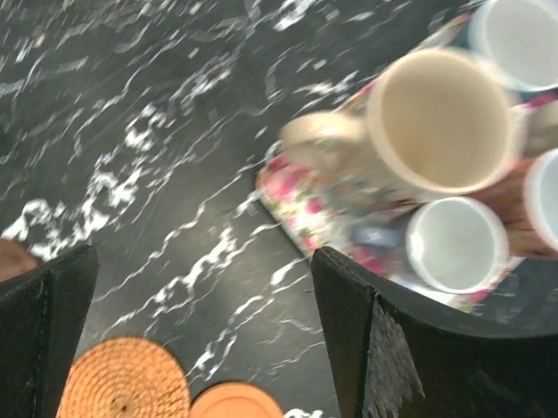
Operator: Mirror this picture across its horizontal midline: is the cups at (436, 124) now right or left of centre?
(a) left
(b) right
Robot: b
Operator: If the cups at (436, 124) were knocked straight sideways toward the closer of the photo's left and right edges, which edge would it head for, right or left?
(a) left
(b) right
Robot: b
